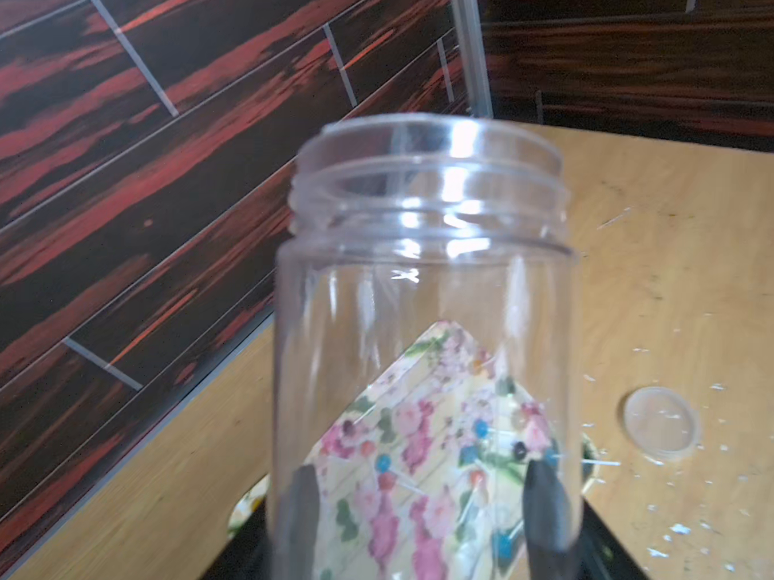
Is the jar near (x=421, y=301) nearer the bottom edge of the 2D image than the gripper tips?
No.
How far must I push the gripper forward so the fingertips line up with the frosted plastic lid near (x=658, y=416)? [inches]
I'd say 7.1 inches.
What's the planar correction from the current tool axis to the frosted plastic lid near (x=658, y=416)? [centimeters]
Move the gripper 21.1 centimeters to the right and 17.2 centimeters down.
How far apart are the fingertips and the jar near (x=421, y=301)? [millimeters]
My estimate: 57 millimeters.
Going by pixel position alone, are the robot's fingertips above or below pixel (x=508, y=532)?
In the 2D image, the robot's fingertips are above pixel (x=508, y=532).
